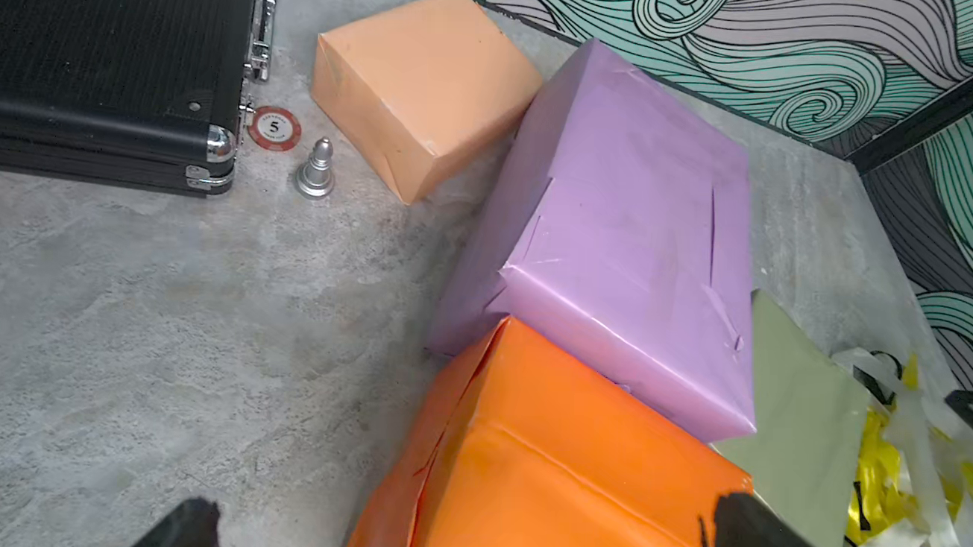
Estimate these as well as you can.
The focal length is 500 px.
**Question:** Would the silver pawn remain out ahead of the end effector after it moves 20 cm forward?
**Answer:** yes

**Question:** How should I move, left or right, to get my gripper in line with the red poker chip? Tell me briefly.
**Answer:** Easy: left.

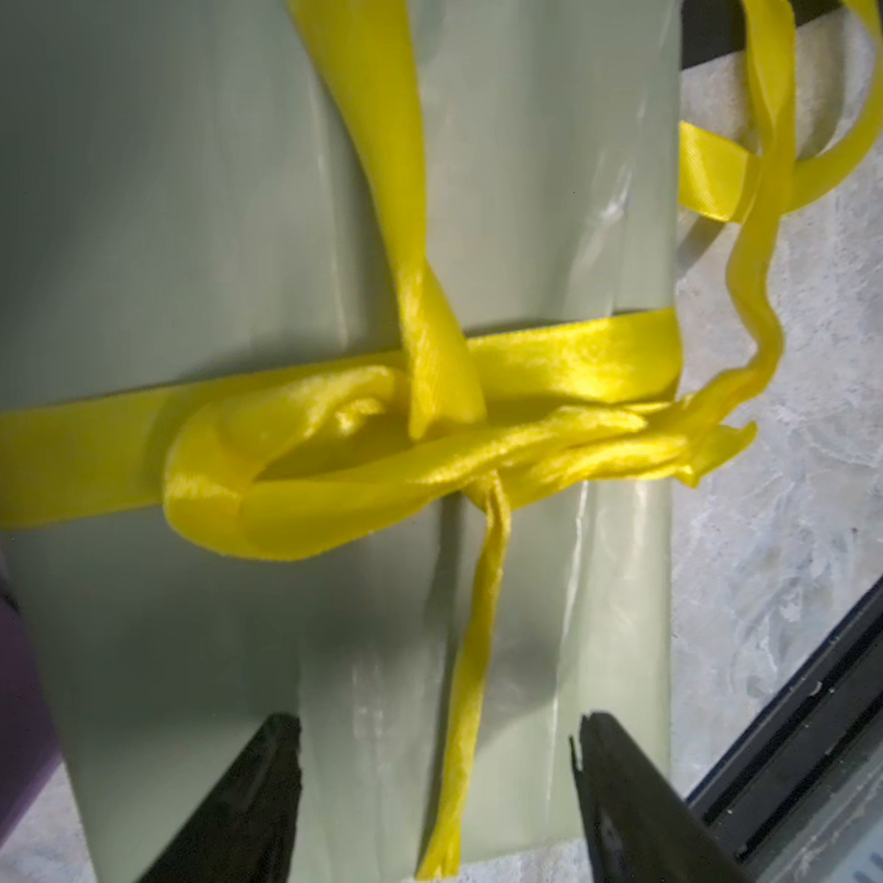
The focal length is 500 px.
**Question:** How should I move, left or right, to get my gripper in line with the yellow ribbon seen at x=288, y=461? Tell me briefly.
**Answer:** Easy: left.

